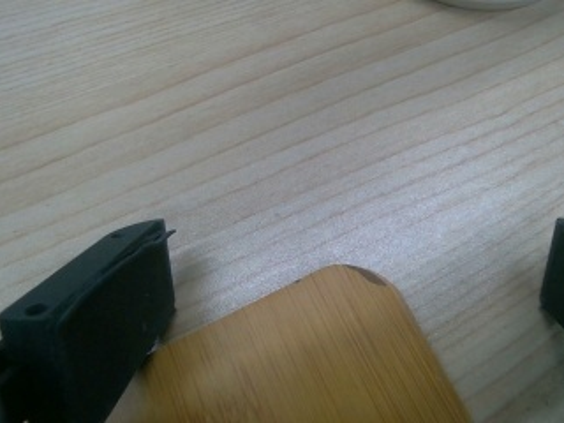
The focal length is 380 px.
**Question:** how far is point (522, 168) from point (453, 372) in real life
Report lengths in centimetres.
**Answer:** They're about 6.2 cm apart.

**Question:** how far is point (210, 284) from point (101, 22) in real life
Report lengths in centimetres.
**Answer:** They're about 10.4 cm apart.

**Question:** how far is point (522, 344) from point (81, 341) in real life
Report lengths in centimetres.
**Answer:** They're about 9.5 cm apart.

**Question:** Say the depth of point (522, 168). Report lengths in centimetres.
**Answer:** I'd estimate 10.6 cm.

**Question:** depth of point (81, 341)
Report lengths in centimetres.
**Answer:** The depth is 5.9 cm.

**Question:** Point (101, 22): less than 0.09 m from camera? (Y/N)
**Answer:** N

